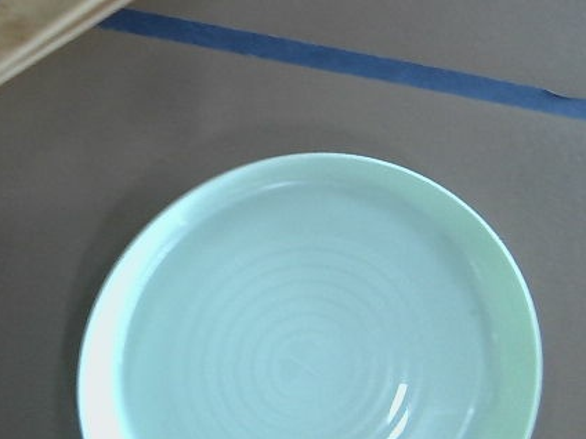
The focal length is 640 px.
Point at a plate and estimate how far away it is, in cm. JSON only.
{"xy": [315, 327], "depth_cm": 27.5}
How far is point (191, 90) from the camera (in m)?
0.270
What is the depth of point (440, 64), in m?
0.275
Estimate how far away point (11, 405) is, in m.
0.274
